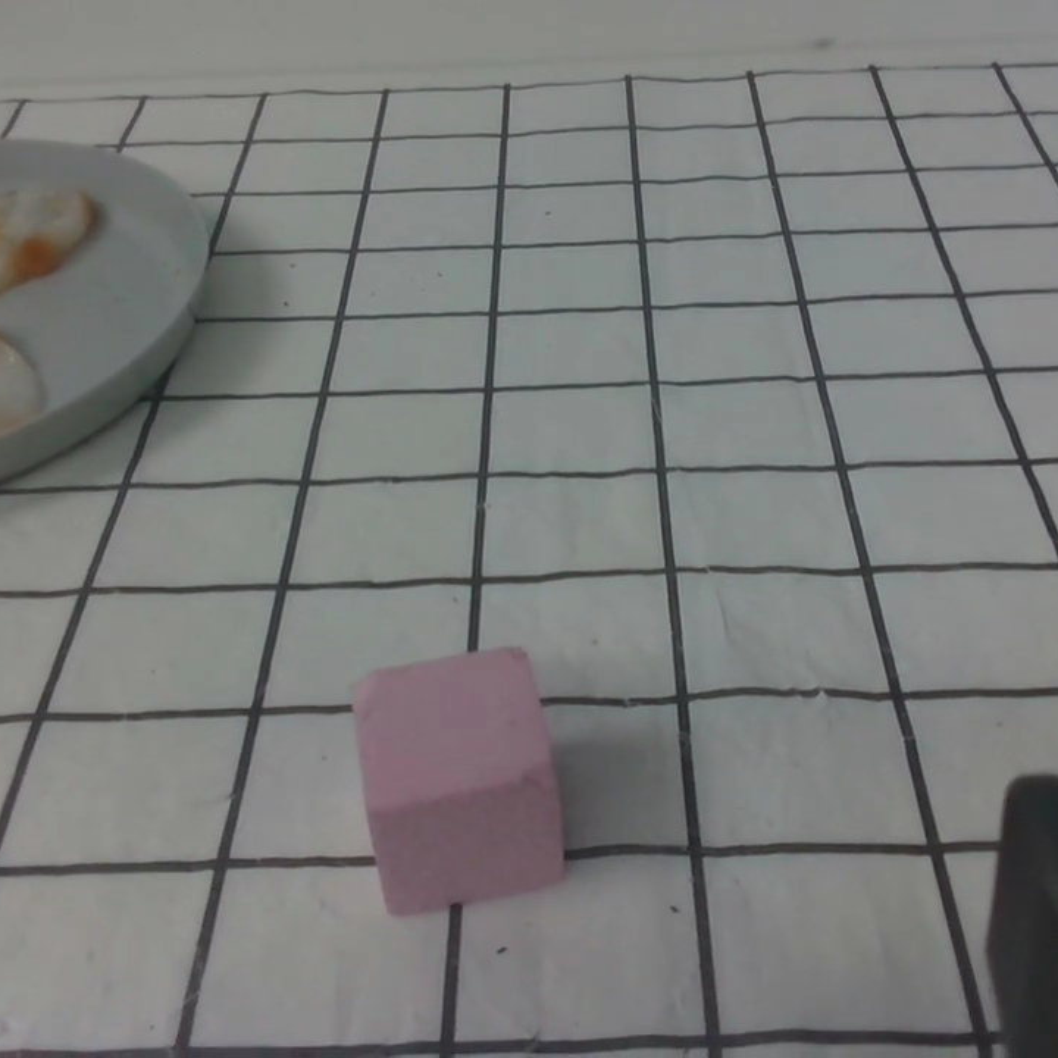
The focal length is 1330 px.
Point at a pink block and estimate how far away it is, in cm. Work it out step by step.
Position in the image: (451, 725)
Opposite edges: (437, 660), (480, 898)
Size in the image = √((480 - 437)² + (898 - 660)²) = 242 px
Real size ≈ 4.7 cm
Distance = focal length · real size / size in the image = 1330 · 4.7 / 242 = 25.8 cm
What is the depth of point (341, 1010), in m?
0.246
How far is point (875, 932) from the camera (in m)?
0.254
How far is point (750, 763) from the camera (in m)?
0.284
